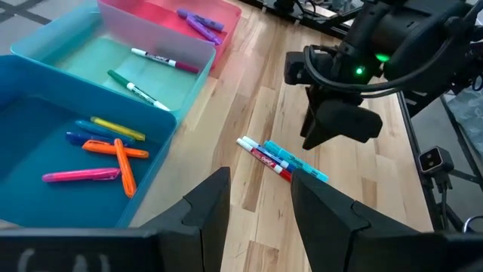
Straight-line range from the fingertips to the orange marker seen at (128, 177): 0.276 m.
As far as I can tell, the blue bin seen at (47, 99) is 0.372 m from the camera.
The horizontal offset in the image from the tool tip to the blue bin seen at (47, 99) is 0.311 m left.
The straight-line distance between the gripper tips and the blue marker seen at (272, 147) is 0.313 m.
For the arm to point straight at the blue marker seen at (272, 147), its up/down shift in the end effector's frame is 0.103 m down.
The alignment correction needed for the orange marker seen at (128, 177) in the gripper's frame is 0.165 m left and 0.107 m down.
